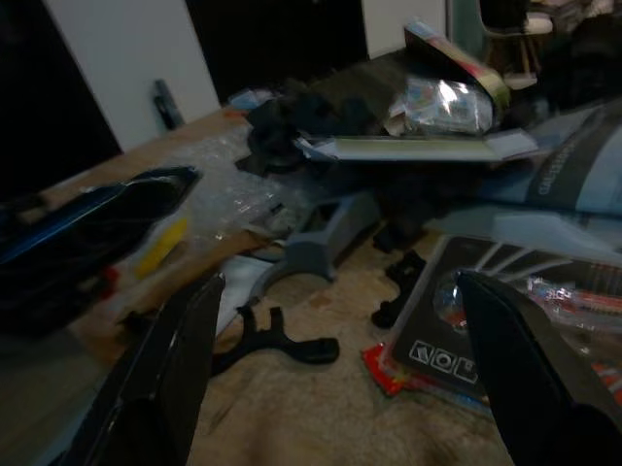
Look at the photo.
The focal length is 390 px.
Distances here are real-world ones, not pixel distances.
Question: The point at (x=272, y=190) to the point at (x=482, y=185), how far?
Answer: About 158 mm

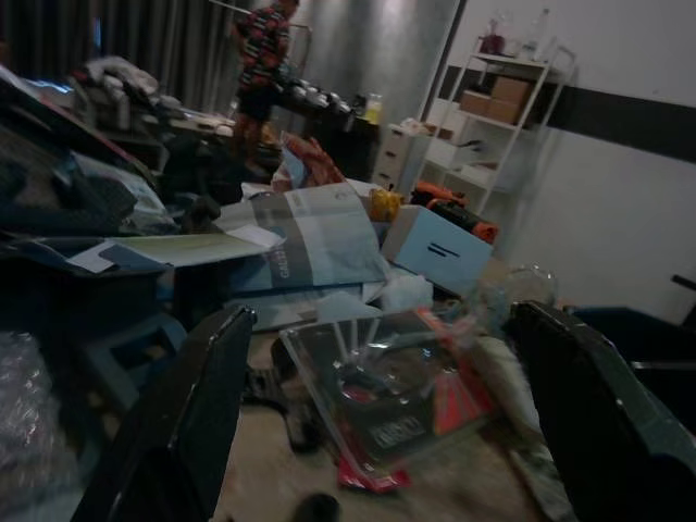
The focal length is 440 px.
Question: The point at (x=112, y=406) to the point at (x=344, y=188), how far?
Answer: About 323 mm

